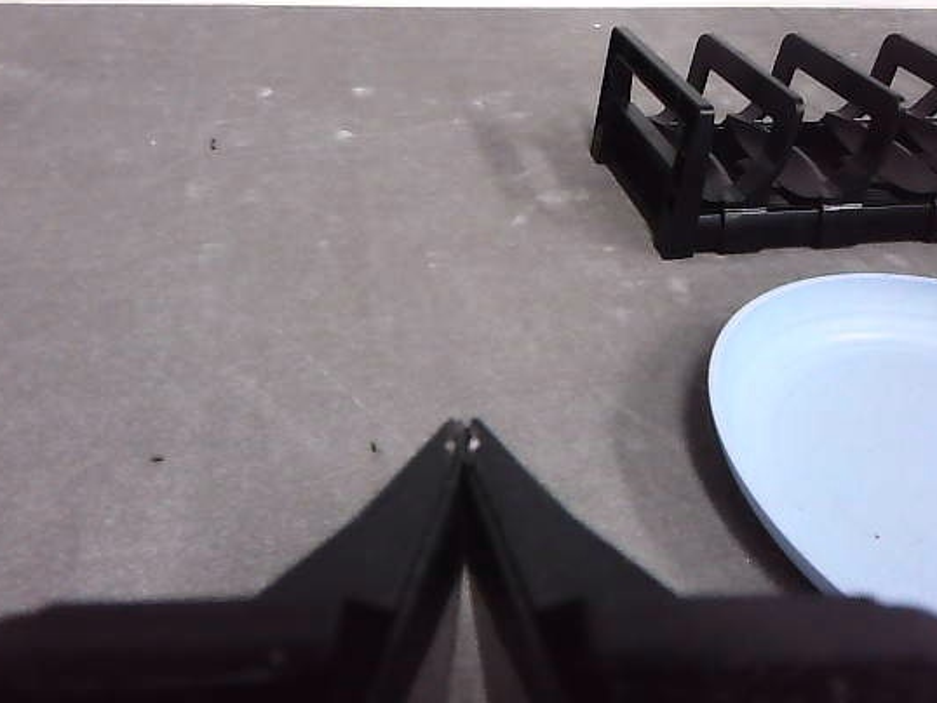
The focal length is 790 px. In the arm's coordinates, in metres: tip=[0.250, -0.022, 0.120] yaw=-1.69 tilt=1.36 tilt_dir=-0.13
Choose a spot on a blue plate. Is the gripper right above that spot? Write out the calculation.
Blue plate: at (857, 385)
Going straight down, the gripper lands: below the image
Gap right in the image ~ 0.162 m
Gap up in the image ~ 0.147 m
Image right, in the arm's axes = (cos(yaw), sin(yaw)) = (cos(-1.69), sin(-1.69)) = (-0.119, -0.993)
Image up, in the arm's axes = (-sin(yaw), cos(yaw)) = (0.993, -0.119)
Move = gap right * image right + gap up * image up = 0.162 * (-0.119, -0.993) + 0.147 * (0.993, -0.119) = (0.127, -0.178) m
Goal = tip + move = (0.250, -0.022) + (0.127, -0.178) = (0.377, -0.200) m
Distance to move = sqrt(0.127**2 + (-0.178)**2) = 0.219 m
Lined up (within 0.02 m)? 0.219 >= 0.02, so no
